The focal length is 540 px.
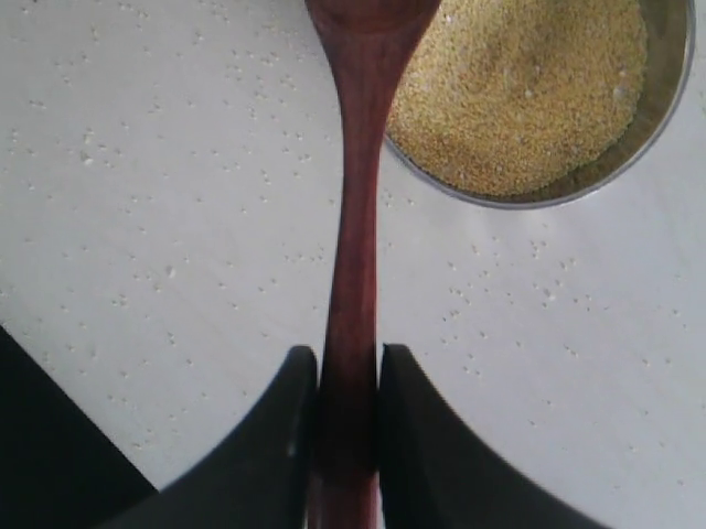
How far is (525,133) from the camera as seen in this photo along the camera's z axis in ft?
0.808

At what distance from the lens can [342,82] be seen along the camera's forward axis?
12.4 centimetres

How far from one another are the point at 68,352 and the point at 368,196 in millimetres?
258

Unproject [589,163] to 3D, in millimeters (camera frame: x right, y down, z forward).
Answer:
(108, -35, 247)

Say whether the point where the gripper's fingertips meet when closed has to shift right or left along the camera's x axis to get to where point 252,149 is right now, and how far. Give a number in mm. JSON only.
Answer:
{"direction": "left", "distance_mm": 52}

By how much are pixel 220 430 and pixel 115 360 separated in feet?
0.230

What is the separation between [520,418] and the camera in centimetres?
30.6

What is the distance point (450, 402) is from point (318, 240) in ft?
0.384

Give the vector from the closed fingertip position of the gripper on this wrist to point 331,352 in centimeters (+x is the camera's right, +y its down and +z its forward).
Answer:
(-0.3, -1.1, -1.5)

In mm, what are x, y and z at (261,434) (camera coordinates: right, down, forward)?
(-13, 29, 81)

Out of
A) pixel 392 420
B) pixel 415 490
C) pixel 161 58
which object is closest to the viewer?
pixel 415 490

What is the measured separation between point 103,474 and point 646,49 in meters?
0.354

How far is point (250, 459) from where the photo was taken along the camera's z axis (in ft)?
0.244

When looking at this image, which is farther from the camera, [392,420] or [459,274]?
[459,274]

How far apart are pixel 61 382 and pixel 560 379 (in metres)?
0.278

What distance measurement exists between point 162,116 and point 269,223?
8.0 cm

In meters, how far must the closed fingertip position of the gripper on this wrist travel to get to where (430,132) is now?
0.150

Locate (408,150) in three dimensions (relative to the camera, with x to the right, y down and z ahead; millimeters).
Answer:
(26, -41, 242)

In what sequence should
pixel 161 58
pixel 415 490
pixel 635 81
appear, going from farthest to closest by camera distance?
pixel 161 58 → pixel 635 81 → pixel 415 490

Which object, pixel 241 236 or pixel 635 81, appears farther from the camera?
pixel 241 236

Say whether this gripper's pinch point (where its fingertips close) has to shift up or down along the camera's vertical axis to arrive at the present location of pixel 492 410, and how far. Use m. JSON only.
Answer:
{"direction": "down", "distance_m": 0.062}

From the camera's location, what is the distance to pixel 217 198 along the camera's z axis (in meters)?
0.295

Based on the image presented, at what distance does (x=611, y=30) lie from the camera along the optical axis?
246 millimetres

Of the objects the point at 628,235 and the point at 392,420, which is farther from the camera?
the point at 628,235

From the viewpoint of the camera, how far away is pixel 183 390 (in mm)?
307

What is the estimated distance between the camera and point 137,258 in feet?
0.982

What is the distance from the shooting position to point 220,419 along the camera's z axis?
308 millimetres
